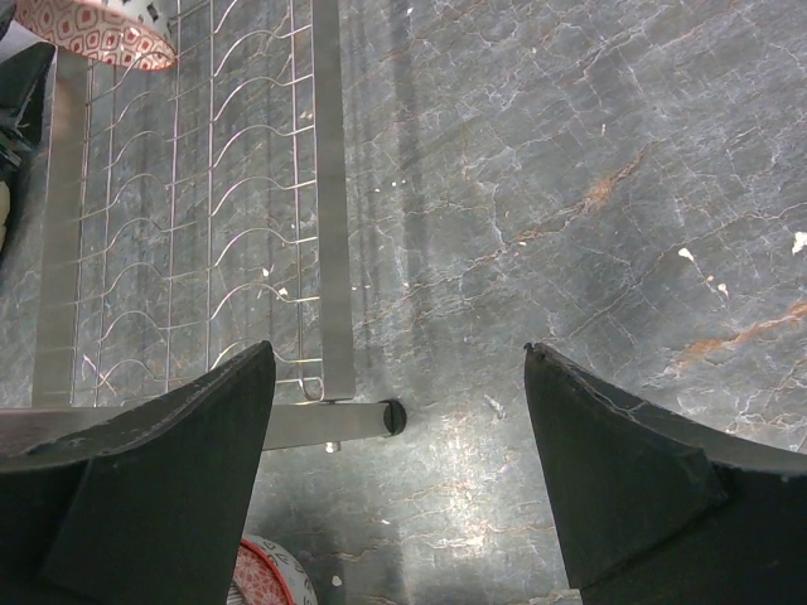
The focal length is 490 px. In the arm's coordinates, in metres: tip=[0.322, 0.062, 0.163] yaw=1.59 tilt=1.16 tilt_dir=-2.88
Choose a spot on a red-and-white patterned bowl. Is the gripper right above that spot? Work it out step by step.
Red-and-white patterned bowl: pixel (116, 32)
Spot straight below the gripper: (525, 381)
Offset right in the picture ≈ -0.299 m
Offset up in the picture ≈ 0.287 m
Picture right, in the arm's axes = (cos(yaw), sin(yaw)) = (cos(1.59), sin(1.59)) = (-0.019, 1.000)
Picture up, in the arm's axes = (-sin(yaw), cos(yaw)) = (-1.000, -0.019)
Move = offset right · picture right + offset up · picture up = -0.299 · (-0.019, 1.000) + 0.287 · (-1.000, -0.019) = (-0.281, -0.304) m
New position = tip + move = (0.322, 0.062) + (-0.281, -0.304) = (0.041, -0.242) m
Distance to move = √((-0.281)² + (-0.304)²) = 0.414 m
Lined up (within 0.02 m)? 0.414 ≥ 0.02, so no
